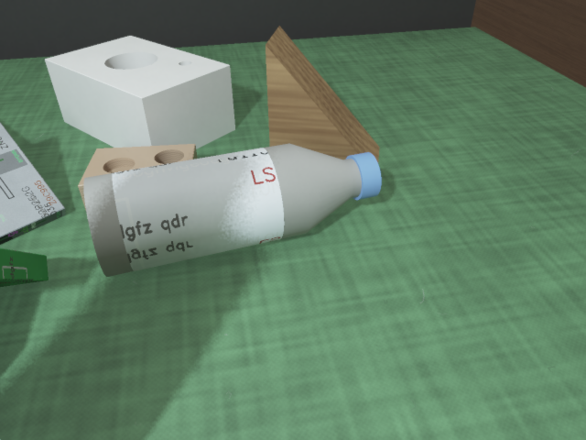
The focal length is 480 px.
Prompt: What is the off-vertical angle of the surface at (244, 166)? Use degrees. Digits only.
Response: 74

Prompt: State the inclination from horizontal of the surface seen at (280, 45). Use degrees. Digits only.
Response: 49

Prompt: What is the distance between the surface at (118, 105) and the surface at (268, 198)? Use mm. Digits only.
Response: 181

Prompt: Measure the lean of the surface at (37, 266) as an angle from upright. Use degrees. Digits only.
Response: 0

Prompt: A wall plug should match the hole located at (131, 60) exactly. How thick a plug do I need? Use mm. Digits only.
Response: 45

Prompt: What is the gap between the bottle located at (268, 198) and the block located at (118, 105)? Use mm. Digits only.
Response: 80

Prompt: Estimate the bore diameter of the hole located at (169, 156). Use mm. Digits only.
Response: 21

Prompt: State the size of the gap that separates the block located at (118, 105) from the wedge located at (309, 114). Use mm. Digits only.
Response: 48

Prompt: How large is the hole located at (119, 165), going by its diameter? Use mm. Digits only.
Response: 22

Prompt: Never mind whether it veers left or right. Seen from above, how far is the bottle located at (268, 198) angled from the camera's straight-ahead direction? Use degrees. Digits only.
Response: 72

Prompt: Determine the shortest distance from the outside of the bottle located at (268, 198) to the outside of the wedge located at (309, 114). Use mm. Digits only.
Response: 35

